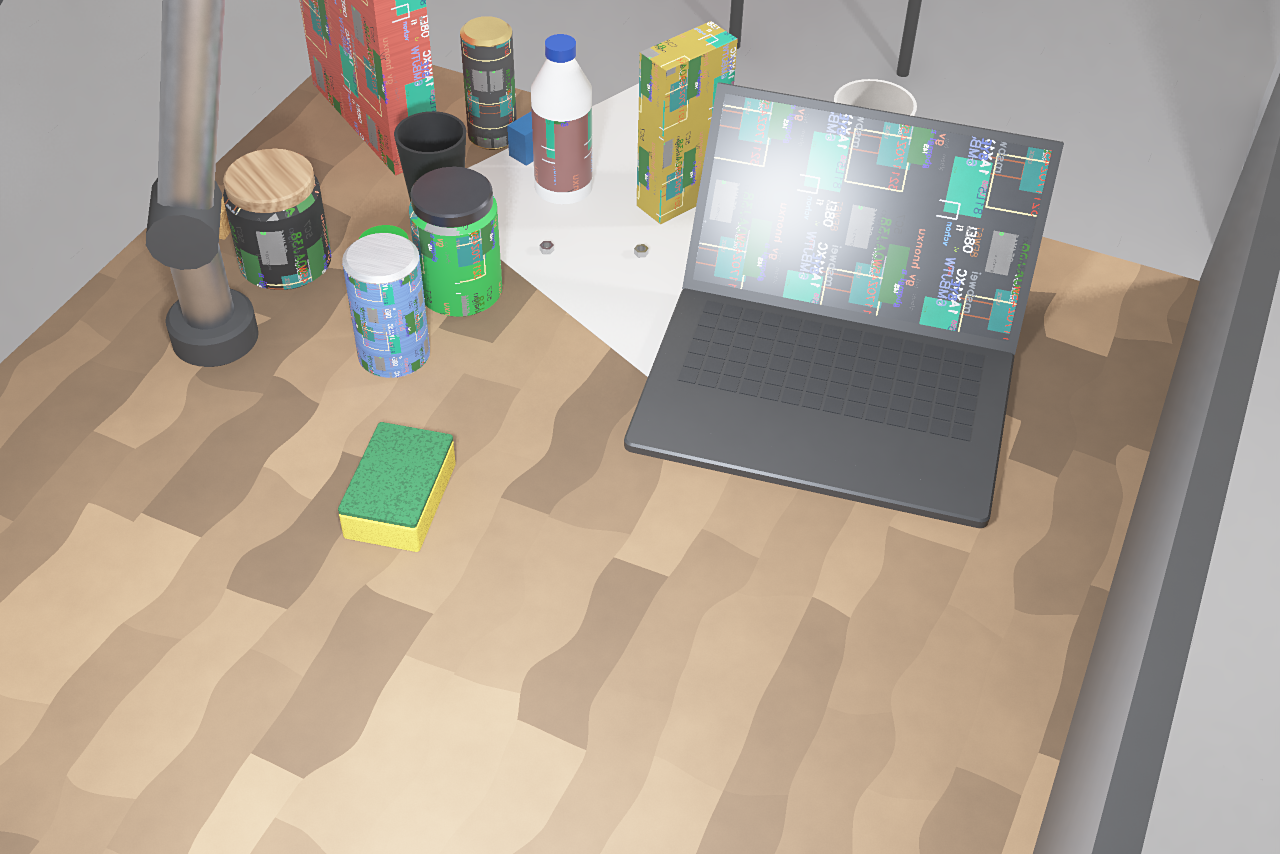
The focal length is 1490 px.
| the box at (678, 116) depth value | 1.43m |
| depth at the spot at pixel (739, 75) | 3.27m |
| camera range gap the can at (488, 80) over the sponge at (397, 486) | 0.31m |
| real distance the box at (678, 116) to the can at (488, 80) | 0.22m |
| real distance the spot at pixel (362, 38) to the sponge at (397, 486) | 0.51m |
